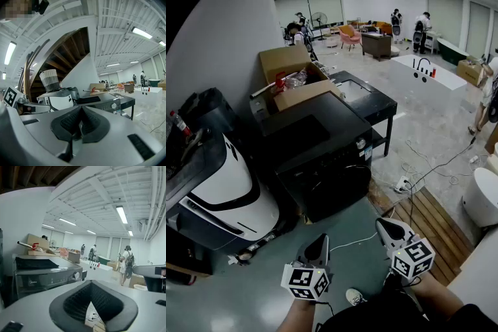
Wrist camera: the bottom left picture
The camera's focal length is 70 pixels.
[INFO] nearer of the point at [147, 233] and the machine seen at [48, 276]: the machine seen at [48, 276]
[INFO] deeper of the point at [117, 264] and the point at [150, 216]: the point at [117, 264]
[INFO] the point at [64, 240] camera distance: 6.37 meters
